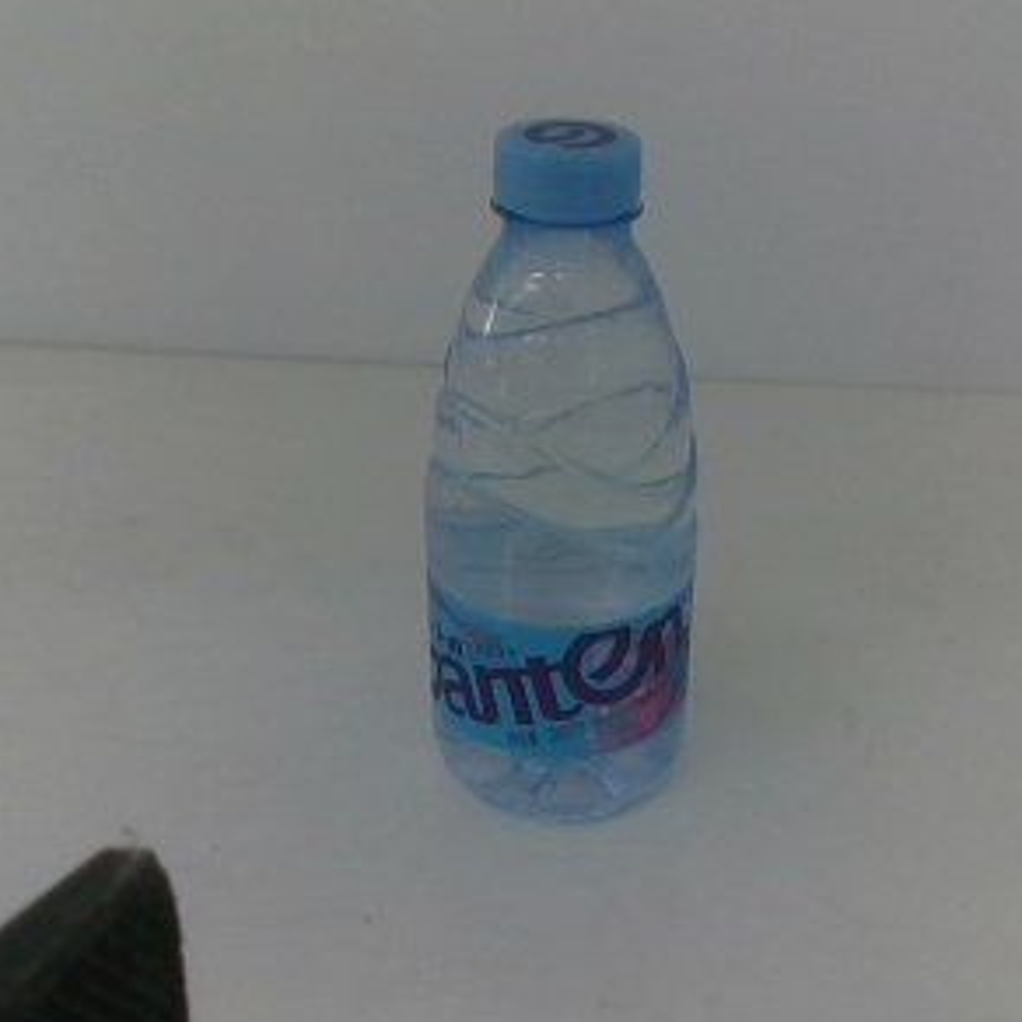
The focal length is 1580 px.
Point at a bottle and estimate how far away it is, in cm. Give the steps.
Pixel: (558, 512)
Endpoints: (560, 120), (560, 817)
Size in pixels = 817 - 120 = 697 px
Actual size ≈ 16.5 cm
Depth = focal length × actual size / size in pixels = 1580 × 16.5 / 697 = 37.4 cm
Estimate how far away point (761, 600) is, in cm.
49.1
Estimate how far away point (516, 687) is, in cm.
36.7
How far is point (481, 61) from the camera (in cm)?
58.7
